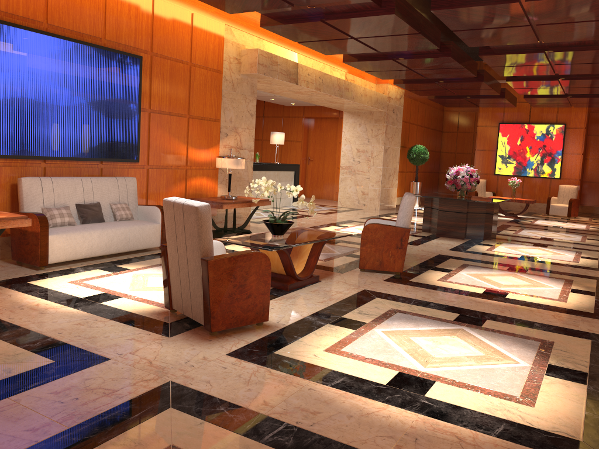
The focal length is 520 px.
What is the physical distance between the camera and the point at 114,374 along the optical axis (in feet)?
9.92

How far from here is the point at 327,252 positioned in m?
7.43

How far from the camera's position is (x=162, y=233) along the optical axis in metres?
6.79

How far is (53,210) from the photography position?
5.78 metres

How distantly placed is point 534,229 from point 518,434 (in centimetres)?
1026

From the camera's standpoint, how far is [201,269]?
369cm

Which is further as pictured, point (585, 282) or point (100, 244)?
point (585, 282)

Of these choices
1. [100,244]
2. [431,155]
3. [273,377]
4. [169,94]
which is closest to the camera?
[273,377]

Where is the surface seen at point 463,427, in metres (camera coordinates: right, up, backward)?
(0.84, -1.14, -2.65)

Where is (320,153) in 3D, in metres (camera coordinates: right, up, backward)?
(0.71, 1.68, -17.25)

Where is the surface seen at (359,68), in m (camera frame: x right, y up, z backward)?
(1.27, 2.87, -11.00)

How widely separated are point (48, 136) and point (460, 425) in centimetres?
539

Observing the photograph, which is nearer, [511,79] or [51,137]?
[51,137]

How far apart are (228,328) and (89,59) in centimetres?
429

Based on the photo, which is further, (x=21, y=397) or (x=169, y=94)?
(x=169, y=94)

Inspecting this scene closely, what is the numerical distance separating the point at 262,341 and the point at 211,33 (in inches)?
239

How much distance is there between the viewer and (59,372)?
119 inches

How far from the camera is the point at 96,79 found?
21.4 feet

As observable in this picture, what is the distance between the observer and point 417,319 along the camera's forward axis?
444 centimetres

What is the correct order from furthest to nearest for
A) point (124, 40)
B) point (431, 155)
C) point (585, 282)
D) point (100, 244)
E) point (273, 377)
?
1. point (431, 155)
2. point (124, 40)
3. point (585, 282)
4. point (100, 244)
5. point (273, 377)

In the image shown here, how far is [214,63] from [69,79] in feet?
9.08

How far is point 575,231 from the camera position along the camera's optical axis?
11904 millimetres

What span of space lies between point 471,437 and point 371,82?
12.4m
